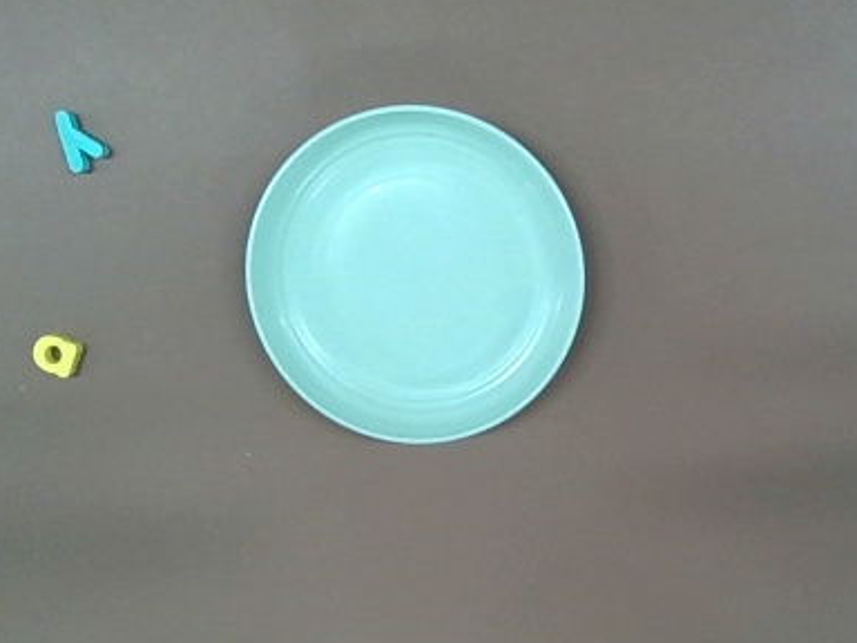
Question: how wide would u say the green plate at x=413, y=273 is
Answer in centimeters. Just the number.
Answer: 20.0

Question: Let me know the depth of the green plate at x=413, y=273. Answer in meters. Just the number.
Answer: 0.528

